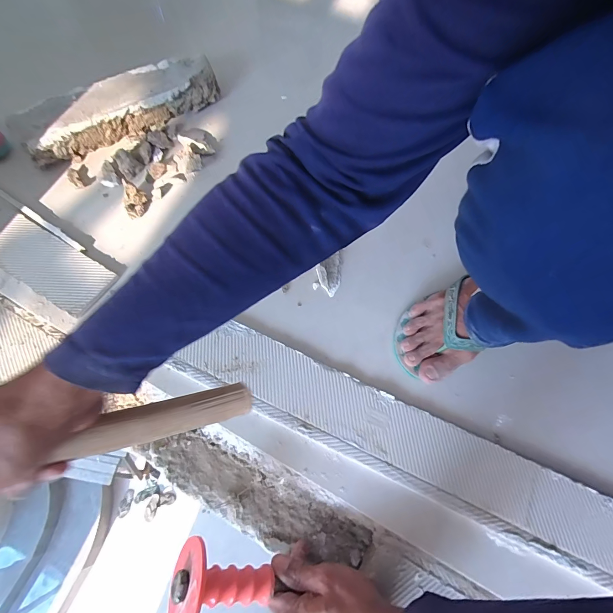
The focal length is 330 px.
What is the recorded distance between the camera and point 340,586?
328 millimetres

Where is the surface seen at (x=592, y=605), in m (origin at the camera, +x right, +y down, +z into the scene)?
(0.206, 0.215, 0.238)

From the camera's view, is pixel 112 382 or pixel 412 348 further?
pixel 412 348

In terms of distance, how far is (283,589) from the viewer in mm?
352

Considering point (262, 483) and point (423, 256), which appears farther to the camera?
point (423, 256)

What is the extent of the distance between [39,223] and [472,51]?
24.26 inches

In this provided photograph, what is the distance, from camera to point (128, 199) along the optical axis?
0.539 meters

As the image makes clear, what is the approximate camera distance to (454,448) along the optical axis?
41.0cm

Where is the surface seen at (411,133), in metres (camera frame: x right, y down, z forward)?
(0.062, -0.102, 0.195)

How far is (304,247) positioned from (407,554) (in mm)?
370

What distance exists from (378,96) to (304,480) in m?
0.400

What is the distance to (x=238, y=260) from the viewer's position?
0.237 meters

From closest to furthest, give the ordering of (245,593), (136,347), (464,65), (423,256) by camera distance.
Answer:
(464,65), (136,347), (245,593), (423,256)

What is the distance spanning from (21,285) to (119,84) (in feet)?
1.277

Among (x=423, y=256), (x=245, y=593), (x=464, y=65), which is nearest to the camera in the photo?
(x=464, y=65)

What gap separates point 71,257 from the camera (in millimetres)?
497

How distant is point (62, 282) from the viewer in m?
0.478

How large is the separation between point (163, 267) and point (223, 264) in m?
0.042

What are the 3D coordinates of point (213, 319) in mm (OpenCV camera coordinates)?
(-72, 10, 255)

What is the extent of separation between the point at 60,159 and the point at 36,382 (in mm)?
530

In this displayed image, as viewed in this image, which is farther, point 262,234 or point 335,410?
point 335,410

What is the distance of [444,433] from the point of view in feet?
1.368

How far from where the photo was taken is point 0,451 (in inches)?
7.98
